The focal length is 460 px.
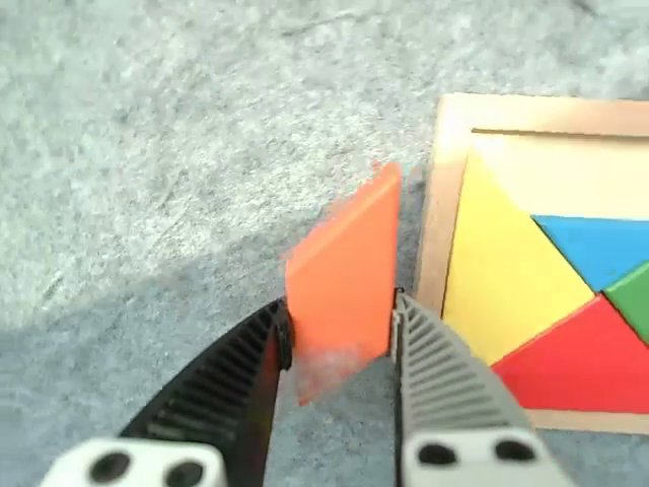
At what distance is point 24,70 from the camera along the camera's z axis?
14.6 cm

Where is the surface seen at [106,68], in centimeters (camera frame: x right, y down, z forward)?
(-6.8, -5.5, 14.4)

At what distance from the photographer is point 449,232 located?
0.147m

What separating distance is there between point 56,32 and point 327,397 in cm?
15.7

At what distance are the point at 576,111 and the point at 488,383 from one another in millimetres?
90

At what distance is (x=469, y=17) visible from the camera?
135mm

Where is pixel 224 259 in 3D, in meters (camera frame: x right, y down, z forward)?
(-0.036, 0.006, 0.165)

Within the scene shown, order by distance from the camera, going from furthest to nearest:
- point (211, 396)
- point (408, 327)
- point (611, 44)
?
point (611, 44), point (408, 327), point (211, 396)

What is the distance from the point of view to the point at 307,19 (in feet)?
0.450

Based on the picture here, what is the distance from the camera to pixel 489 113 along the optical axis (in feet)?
0.444

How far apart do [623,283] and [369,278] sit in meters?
0.090

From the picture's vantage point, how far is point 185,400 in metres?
0.090

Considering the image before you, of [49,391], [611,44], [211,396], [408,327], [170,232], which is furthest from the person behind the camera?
[49,391]

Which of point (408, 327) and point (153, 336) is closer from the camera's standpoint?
point (408, 327)

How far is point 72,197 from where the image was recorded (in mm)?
160

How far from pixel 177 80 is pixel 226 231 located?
0.168 feet

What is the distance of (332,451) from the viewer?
19.2 cm

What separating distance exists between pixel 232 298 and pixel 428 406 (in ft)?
0.331

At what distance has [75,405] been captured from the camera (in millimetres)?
192

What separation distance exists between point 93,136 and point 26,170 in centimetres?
2.9

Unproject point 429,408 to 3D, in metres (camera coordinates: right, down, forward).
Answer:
(0.020, 0.030, 0.085)

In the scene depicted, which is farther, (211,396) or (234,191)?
(234,191)

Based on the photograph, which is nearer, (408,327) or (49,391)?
(408,327)
